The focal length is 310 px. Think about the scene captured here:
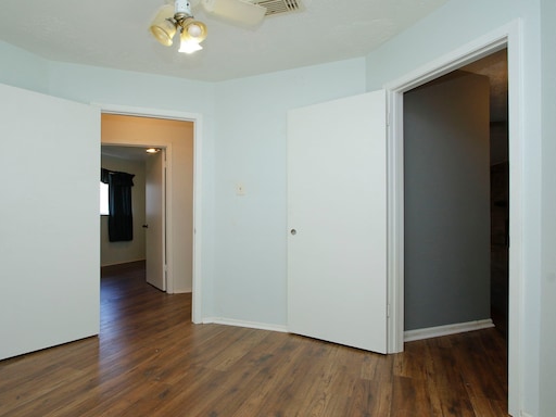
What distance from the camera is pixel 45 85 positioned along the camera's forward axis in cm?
238

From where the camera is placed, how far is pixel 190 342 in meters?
2.43

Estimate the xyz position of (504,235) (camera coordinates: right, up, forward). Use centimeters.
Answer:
(354, -42, 505)

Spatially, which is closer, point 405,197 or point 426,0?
point 426,0

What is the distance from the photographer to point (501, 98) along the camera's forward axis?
3.64m

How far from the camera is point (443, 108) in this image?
8.97 feet

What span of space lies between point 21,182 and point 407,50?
287 centimetres

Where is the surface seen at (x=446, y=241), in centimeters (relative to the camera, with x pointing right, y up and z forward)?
(144, -29, 274)

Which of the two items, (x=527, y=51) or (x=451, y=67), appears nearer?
(x=527, y=51)

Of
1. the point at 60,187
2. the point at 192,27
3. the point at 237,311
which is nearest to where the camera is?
the point at 192,27

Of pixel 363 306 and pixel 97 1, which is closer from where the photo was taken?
pixel 97 1

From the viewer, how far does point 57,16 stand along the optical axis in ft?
6.07

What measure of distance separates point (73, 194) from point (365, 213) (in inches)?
89.9

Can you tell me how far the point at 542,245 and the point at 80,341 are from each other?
122 inches

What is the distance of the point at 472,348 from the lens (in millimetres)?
2452

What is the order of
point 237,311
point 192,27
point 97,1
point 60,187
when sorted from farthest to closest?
1. point 237,311
2. point 60,187
3. point 97,1
4. point 192,27

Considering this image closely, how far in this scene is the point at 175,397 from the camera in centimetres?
169

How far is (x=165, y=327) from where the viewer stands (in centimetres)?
274

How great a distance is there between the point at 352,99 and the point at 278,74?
2.52 feet

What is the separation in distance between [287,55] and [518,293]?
2149 mm

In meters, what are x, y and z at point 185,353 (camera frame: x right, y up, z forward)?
(-0.70, -1.08, 2.24)

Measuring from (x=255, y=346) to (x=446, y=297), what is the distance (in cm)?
169

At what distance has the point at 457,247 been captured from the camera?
278 cm
